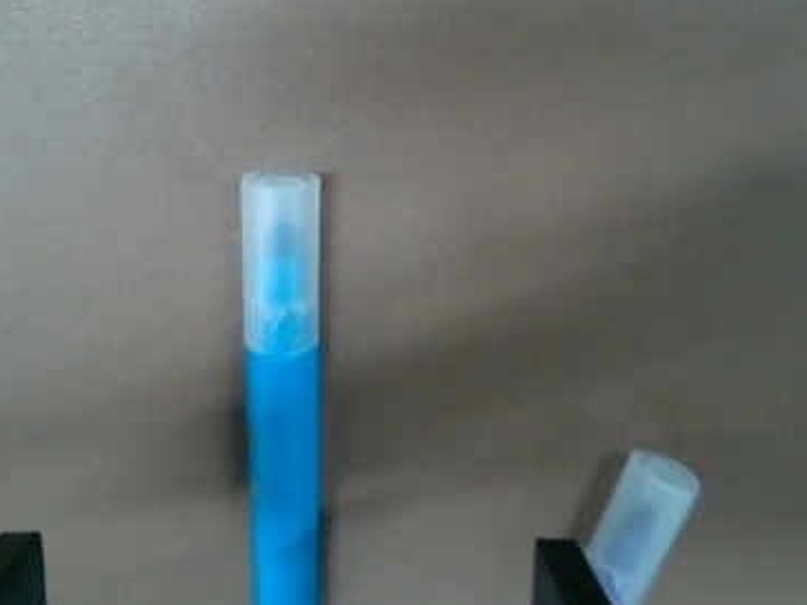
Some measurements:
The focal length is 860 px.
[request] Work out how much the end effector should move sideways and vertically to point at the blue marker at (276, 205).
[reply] 0.2 in to the left / 2.6 in up
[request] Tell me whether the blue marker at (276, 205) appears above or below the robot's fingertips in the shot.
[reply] above
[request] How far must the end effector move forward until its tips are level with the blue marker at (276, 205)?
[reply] 0.5 in
